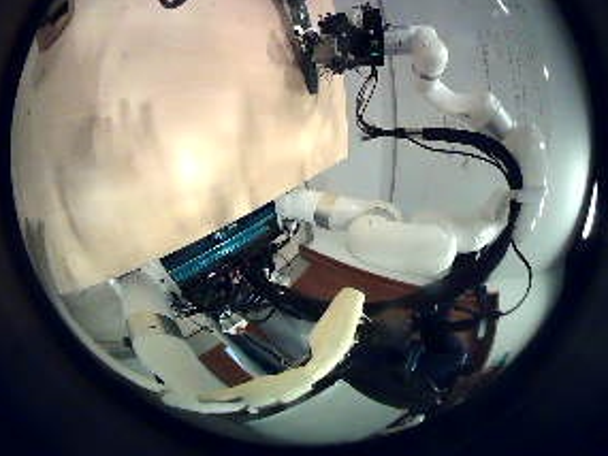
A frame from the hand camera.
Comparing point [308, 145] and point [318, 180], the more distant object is point [318, 180].
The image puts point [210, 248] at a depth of 37 cm.
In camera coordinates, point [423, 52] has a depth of 13 cm.
